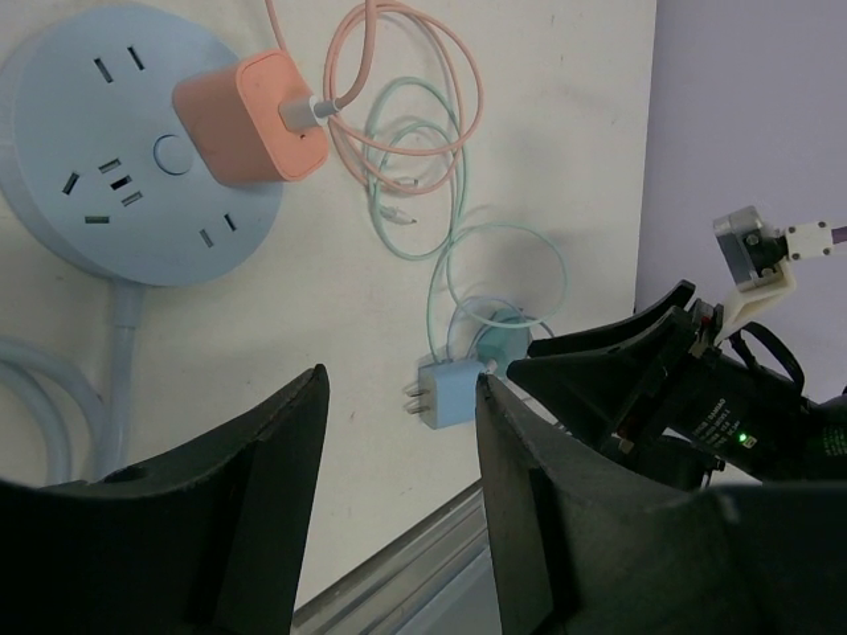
Operator: In image coordinates, is the end effector's position left of the charger plug at (445, 390)? Answer in JSON.
Robot: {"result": true}
Operator: What horizontal direction, left or right, takes the orange plug at (228, 106) to the charger plug at (445, 390) in this picture? Answer in JSON.
Robot: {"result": "right"}
Operator: Given that the round power strip won't move, must the charger plug at (445, 390) go left or right to reach it? Answer in JSON.
Robot: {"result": "left"}
Operator: is the orange plug at (228, 106) closer to the camera than the charger plug at (445, 390) or farther? one word please
Answer in JSON.
Robot: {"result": "closer"}
Operator: In this photo, which way must the charger plug at (445, 390) travel vertically to reach the orange plug at (228, 106): up or down? Answer in JSON.
Robot: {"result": "up"}
Operator: To get to the round power strip, what vertical direction in the photo does the charger plug at (445, 390) need to move in? Answer in JSON.
Robot: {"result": "up"}
Operator: Destination is the round power strip. Moving the charger plug at (445, 390) there: closer to the camera or farther from the camera? Answer in JSON.
Robot: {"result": "closer"}
